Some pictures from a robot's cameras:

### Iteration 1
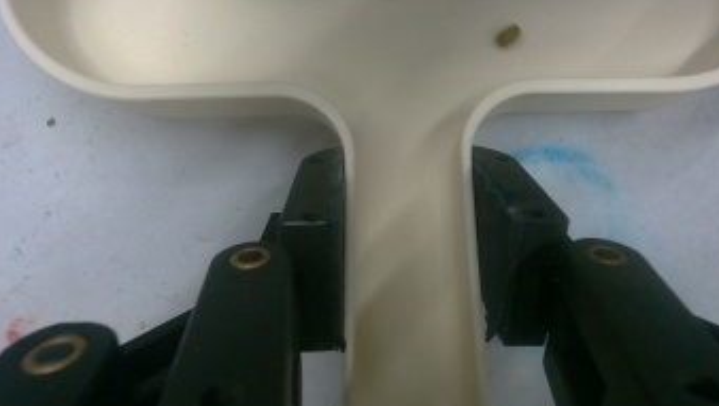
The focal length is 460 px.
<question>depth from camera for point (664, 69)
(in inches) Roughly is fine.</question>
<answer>Approximately 4 inches</answer>

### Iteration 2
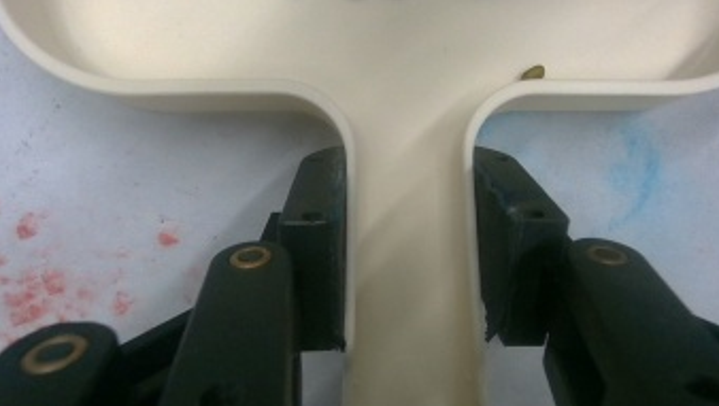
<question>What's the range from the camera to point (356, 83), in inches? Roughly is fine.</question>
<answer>Approximately 4 inches</answer>
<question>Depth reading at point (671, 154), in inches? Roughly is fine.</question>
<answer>Approximately 4 inches</answer>
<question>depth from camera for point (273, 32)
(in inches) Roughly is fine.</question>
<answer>Approximately 4 inches</answer>

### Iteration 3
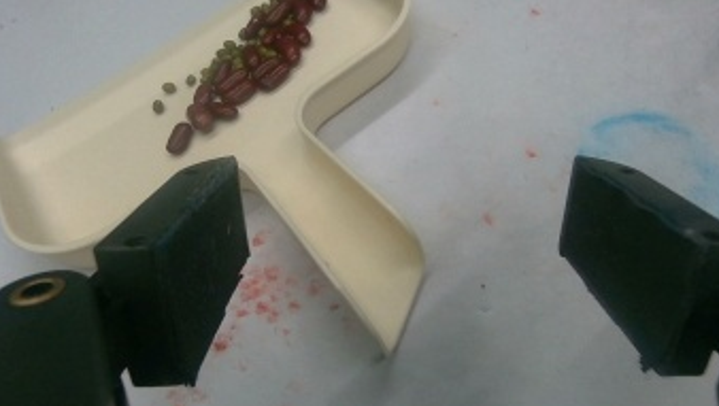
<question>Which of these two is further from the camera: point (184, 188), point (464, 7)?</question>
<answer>Point (464, 7)</answer>
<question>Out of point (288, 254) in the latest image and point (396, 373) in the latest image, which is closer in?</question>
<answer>Point (396, 373) in the latest image</answer>
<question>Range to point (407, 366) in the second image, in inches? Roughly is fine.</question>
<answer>Approximately 4 inches</answer>
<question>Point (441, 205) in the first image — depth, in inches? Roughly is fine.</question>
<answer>Approximately 4 inches</answer>
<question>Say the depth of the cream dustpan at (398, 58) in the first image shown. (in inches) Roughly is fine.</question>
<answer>Approximately 4 inches</answer>
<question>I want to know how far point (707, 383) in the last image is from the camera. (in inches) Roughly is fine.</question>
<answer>Approximately 4 inches</answer>
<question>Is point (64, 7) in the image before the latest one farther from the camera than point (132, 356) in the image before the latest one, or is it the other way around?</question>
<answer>Point (64, 7) in the image before the latest one</answer>
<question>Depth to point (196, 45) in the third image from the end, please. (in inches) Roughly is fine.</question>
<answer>Approximately 4 inches</answer>
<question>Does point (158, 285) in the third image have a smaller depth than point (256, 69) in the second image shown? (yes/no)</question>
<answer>Yes</answer>
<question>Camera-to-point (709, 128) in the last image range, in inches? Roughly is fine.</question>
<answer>Approximately 6 inches</answer>
